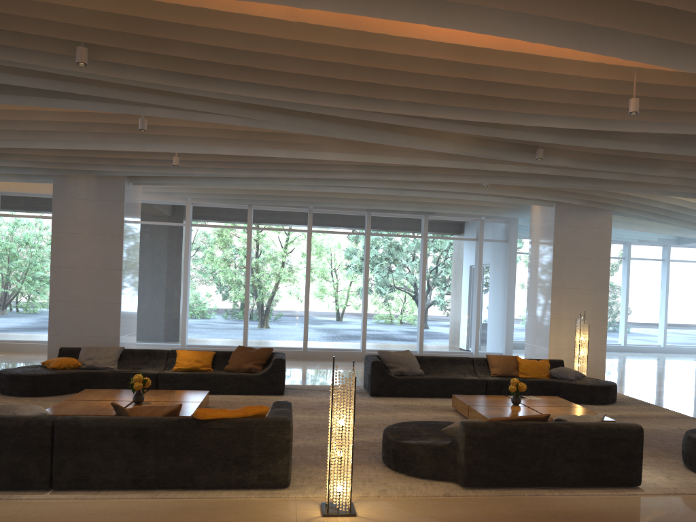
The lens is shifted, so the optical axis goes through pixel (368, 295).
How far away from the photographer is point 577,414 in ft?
25.0

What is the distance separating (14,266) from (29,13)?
1016 centimetres

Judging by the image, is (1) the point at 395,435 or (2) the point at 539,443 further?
(1) the point at 395,435

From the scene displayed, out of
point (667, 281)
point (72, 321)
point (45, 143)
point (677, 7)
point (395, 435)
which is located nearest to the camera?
point (677, 7)

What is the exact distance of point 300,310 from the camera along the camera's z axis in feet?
46.6

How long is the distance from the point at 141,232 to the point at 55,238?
9.29ft

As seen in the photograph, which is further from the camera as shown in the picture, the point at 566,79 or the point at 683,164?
the point at 683,164

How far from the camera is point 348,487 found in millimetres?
4553

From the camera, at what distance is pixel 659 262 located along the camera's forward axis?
19593mm

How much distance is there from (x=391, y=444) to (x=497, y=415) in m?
2.17

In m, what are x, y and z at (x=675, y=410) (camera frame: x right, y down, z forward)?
(4.81, 1.79, 9.44)

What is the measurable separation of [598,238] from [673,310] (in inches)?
362

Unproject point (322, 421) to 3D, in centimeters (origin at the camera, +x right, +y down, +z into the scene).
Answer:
(-58, 159, 759)

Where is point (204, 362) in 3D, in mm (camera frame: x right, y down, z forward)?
(-2577, 1046, 9435)

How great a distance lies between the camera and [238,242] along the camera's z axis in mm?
13999

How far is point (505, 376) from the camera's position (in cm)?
1012

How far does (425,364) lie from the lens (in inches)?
403

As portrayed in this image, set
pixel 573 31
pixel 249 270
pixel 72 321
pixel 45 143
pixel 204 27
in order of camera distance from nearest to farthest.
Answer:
1. pixel 573 31
2. pixel 204 27
3. pixel 45 143
4. pixel 72 321
5. pixel 249 270

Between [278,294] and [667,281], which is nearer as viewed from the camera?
[278,294]

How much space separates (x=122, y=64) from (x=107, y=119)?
112 inches

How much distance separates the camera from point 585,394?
373 inches

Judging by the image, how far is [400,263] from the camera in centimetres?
1452

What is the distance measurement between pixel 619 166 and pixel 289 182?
543 centimetres
